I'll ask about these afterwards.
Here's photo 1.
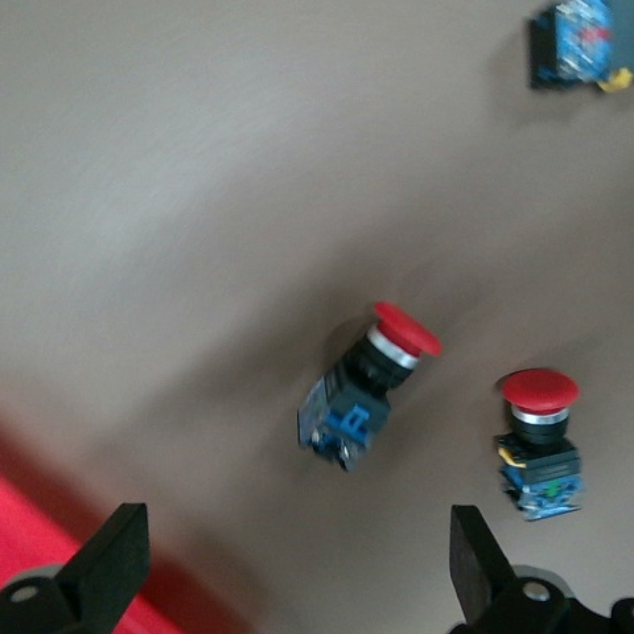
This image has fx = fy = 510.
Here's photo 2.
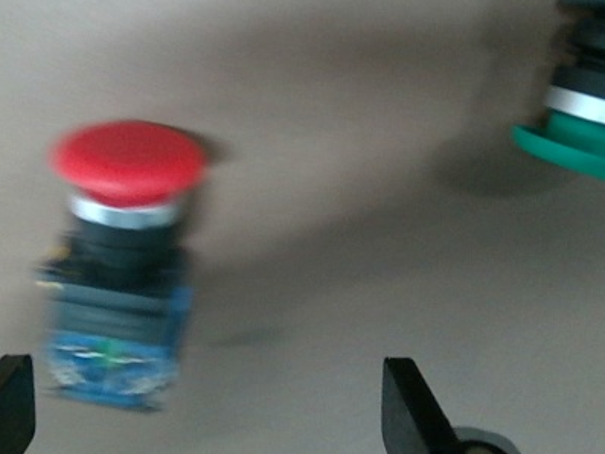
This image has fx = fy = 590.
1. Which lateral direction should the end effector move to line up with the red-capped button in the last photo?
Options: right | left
left
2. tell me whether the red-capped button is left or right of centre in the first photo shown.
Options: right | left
right
